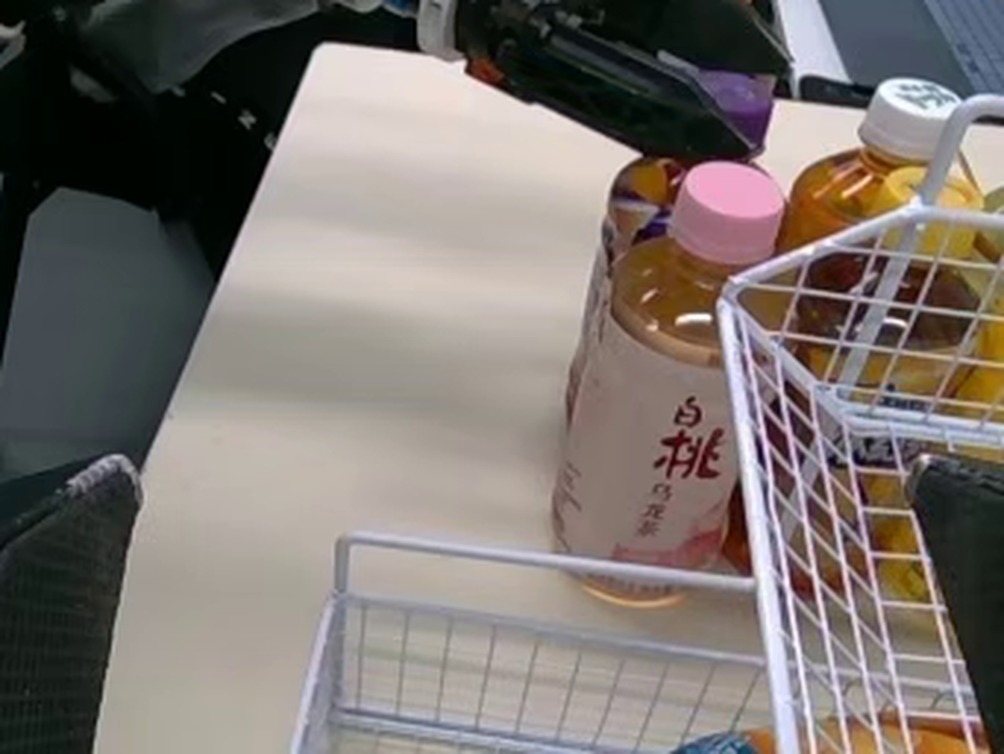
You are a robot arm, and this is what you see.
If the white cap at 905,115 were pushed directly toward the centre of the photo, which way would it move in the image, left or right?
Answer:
Left
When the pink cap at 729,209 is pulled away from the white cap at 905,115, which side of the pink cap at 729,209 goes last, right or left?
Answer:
Right
